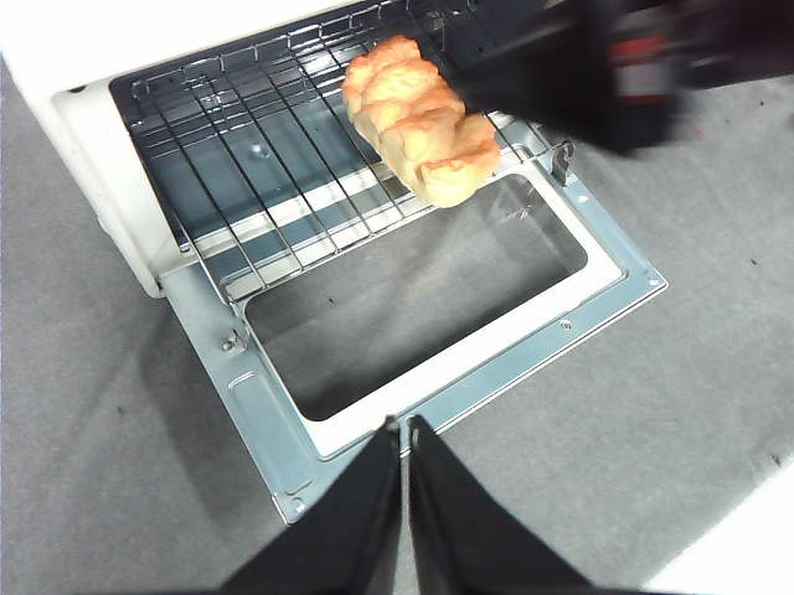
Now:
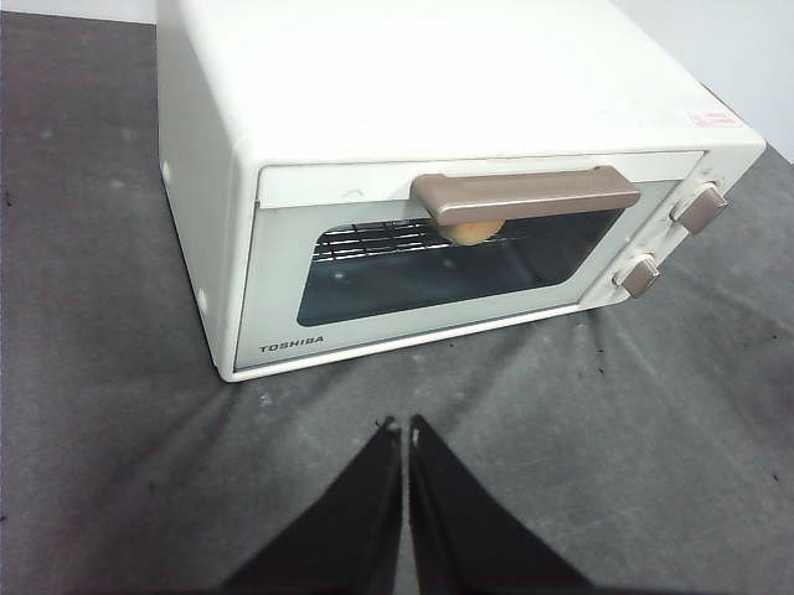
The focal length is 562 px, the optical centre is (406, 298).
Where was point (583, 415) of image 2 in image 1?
[545, 244]
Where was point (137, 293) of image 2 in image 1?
[53, 221]
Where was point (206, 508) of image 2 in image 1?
[177, 418]
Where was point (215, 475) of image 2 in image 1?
[178, 386]
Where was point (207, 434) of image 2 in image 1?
[162, 349]
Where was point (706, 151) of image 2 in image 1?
out of view
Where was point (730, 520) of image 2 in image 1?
[702, 317]
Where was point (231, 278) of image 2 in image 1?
[100, 211]
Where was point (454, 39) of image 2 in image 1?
out of view
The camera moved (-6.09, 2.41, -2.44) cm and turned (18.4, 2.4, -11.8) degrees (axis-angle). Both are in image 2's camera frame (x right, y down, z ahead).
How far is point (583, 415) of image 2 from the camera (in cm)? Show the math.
In image 1: (545, 244)
Lens distortion: small
With the camera's turn undone = (545, 244) rotated by (-18.4, -2.4, 11.8) degrees = (513, 453)
Shift in x = 513 - 583 = -70 px
Pixels from centre = 513 - 406 = 107 px
Depth = (focal length * move right - pixels from centre * move ahead) / shift = (562 * (-6.09) - 107 * (-2.44)) / (-70) = (-3422.58 - (-261.08)) / (-70) = -3161.5 / (-70) = 45.2 cm
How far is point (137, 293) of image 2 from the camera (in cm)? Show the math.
In image 1: (53, 221)
Lens distortion: small
With the camera's turn undone = (53, 221) rotated by (-18.4, -2.4, 11.8) degrees = (29, 327)
Shift in x = 29 - 137 = -108 px
Pixels from centre = 29 - 406 = -377 px
Depth = (focal length * move right - pixels from centre * move ahead) / shift = (562 * (-6.09) - (-377) * (-2.44)) / (-108) = (-3422.58 - 919.88) / (-108) = -4342.46 / (-108) = 40.2 cm
